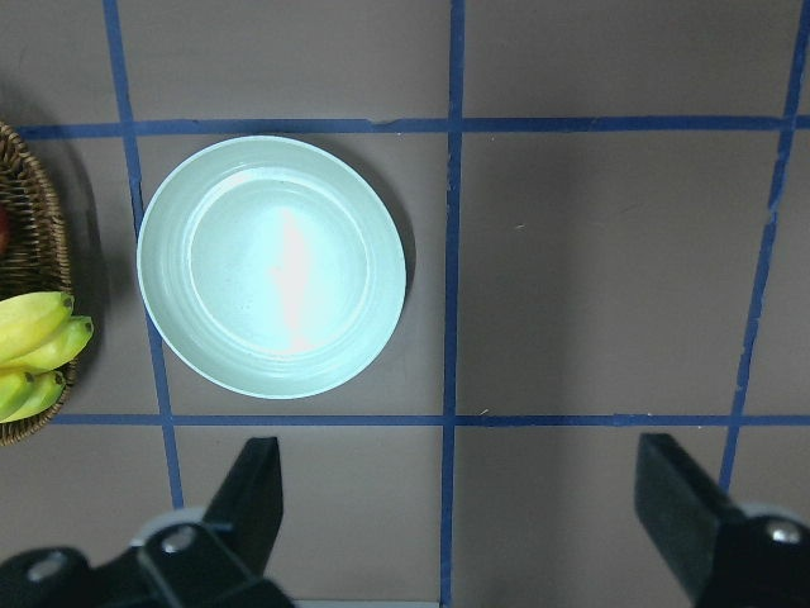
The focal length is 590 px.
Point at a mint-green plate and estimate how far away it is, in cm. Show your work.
Location: (271, 262)
Endpoints: (148, 206), (393, 328)
Size in pixels = sqrt((393 - 148)^2 + (328 - 206)^2) = 274 px
Real size ≈ 19.7 cm
Distance = focal length * real size / size in pixels = 590 * 19.7 / 274 = 42.4 cm
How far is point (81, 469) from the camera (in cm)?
51.5
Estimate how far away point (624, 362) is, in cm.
47.8
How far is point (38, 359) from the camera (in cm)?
40.7
